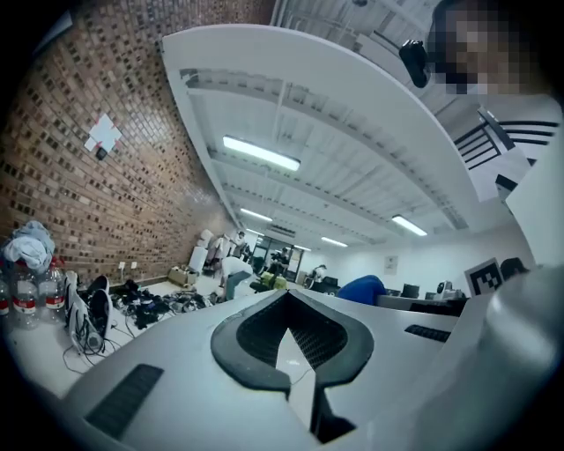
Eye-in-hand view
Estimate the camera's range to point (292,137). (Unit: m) 1.846m
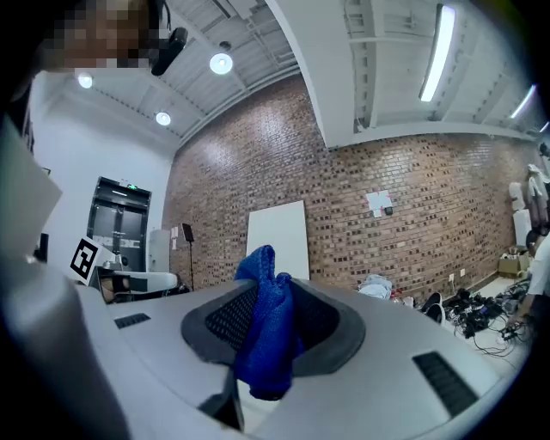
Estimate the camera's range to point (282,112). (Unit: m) 2.274m
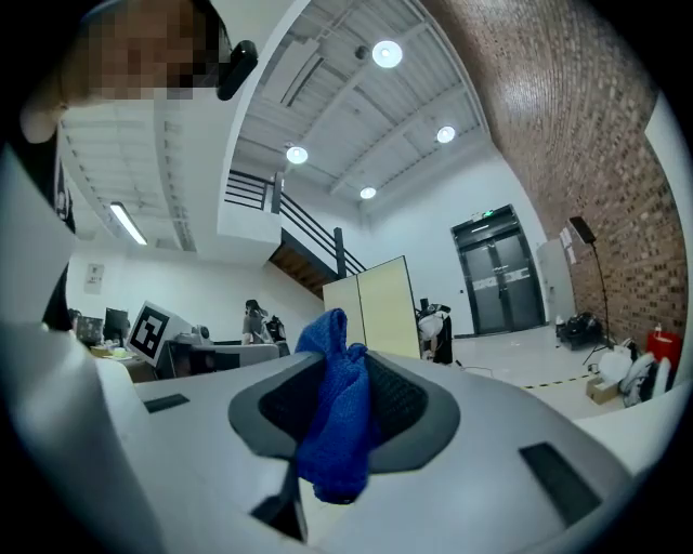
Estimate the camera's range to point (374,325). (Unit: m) 2.309m
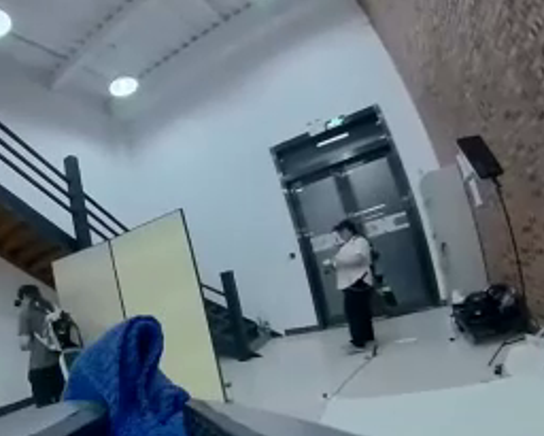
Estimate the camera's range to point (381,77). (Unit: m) 5.392m
